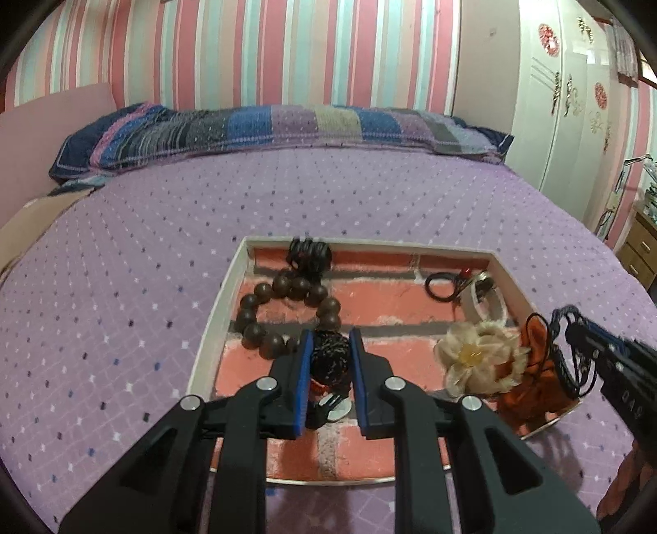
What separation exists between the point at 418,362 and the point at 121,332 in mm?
307

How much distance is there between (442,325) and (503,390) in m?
0.098

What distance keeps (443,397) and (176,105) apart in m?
1.776

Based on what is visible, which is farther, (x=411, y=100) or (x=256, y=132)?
(x=411, y=100)

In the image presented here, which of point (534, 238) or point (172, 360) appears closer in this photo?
point (172, 360)

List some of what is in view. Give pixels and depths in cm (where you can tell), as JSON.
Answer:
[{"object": "cream flower", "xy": [480, 357], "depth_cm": 17.7}, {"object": "brown bead bracelet", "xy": [283, 316]}, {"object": "shallow box", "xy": [213, 324], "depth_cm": 19.2}, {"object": "purple bed", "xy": [370, 196], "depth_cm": 48.4}, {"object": "dark braided bracelet", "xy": [329, 357]}]

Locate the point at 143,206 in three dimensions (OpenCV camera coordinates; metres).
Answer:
(-0.415, -0.141, 0.441)

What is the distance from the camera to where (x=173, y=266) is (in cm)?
29.2

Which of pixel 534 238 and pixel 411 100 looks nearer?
pixel 534 238

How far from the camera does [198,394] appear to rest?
14.9 cm

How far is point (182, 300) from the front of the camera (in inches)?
9.76

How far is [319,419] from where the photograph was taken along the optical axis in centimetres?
15.7

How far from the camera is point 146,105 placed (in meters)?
0.946

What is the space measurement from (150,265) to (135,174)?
0.657 metres

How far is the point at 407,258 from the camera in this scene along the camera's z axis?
1.001ft

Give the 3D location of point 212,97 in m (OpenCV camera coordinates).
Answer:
(-0.693, -1.024, 1.132)

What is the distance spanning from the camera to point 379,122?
0.857m

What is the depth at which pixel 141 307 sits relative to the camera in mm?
232
